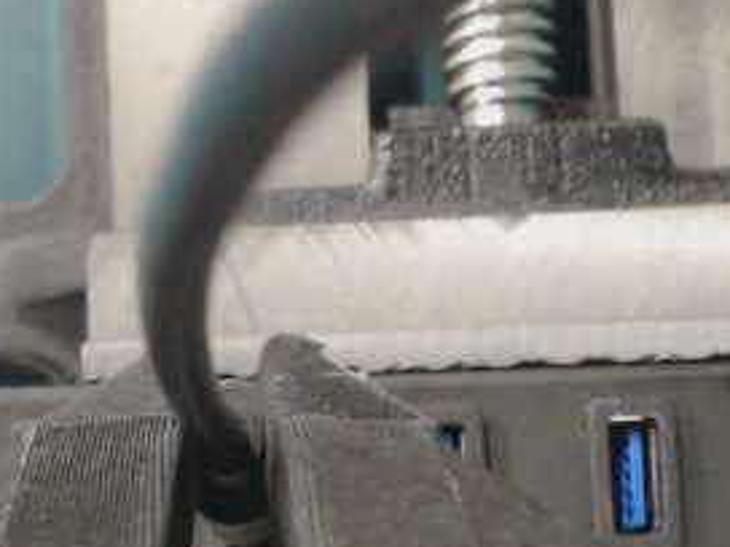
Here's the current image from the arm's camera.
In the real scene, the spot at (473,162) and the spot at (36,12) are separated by 0.08 meters, point to point.
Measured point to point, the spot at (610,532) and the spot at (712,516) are 0.01 meters apart.
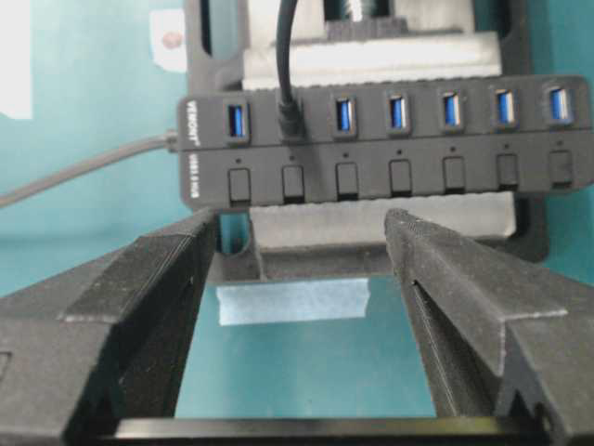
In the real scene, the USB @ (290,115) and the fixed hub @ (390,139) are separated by 0.04 meters, point to point.
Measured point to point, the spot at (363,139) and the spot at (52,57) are 0.17 meters apart.
